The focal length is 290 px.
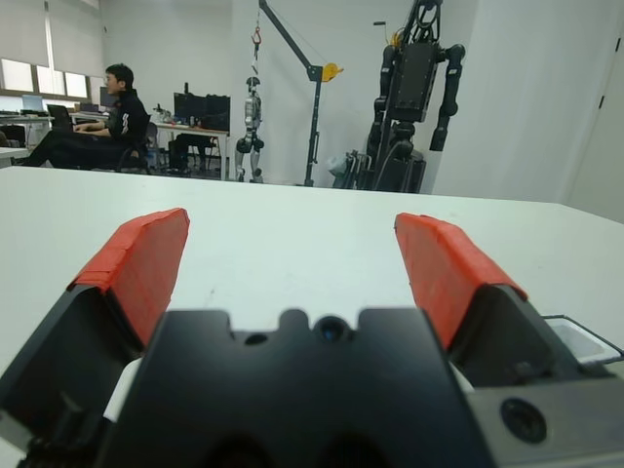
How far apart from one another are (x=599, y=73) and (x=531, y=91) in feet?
1.473

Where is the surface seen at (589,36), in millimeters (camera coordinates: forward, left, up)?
(1608, -1736, 1225)

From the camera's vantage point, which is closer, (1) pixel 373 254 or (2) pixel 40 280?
(2) pixel 40 280

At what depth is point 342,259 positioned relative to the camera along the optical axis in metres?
0.336

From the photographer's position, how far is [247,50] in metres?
1.887

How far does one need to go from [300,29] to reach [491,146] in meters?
1.441

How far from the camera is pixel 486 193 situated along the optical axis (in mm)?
1944

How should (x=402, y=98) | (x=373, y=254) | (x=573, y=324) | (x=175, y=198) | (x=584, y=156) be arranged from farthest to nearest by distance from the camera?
1. (x=584, y=156)
2. (x=402, y=98)
3. (x=175, y=198)
4. (x=373, y=254)
5. (x=573, y=324)

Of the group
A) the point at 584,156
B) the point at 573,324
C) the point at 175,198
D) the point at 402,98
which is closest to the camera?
the point at 573,324

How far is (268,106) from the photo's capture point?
1.994m

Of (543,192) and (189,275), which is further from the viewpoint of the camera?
(543,192)

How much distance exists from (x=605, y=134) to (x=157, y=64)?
3689 millimetres

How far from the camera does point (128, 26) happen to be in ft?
9.321

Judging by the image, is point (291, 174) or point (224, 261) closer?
point (224, 261)

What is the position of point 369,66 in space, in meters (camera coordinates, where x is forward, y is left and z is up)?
(2.007, -0.518, 1.224)

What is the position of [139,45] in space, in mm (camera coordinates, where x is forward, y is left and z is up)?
(2877, 1519, 1981)

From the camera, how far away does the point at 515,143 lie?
1832mm

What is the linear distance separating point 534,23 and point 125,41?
3385mm

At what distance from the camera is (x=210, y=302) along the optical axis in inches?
8.87

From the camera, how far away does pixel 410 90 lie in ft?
3.626

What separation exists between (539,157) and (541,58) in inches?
22.70

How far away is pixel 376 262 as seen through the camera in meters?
0.339

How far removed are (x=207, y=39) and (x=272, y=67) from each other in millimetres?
1489
